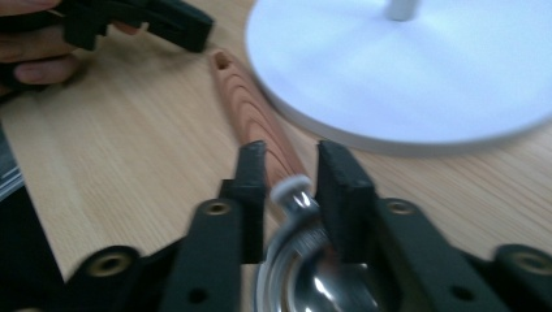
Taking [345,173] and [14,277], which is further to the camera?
[14,277]

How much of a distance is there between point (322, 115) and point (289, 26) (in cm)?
8.4

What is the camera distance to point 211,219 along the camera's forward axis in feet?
0.220

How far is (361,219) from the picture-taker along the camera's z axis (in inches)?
3.03

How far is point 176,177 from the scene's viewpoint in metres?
0.159

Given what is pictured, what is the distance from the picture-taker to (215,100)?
0.184 meters

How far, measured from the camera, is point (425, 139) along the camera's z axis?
13.4 centimetres

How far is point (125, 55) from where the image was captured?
0.226m

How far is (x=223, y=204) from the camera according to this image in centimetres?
7.2

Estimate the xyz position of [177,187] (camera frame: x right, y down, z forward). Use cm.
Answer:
(-5.3, 1.8, 15.5)

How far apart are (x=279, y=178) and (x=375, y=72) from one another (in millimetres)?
93

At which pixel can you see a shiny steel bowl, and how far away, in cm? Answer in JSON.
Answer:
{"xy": [313, 278], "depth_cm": 9.3}

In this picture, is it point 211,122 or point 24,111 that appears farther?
point 24,111

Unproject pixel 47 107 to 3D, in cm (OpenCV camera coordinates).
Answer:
(-16.9, -3.6, 20.8)

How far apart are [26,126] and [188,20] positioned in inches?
5.46

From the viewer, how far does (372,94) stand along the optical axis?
0.155 metres

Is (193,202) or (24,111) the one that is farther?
(24,111)
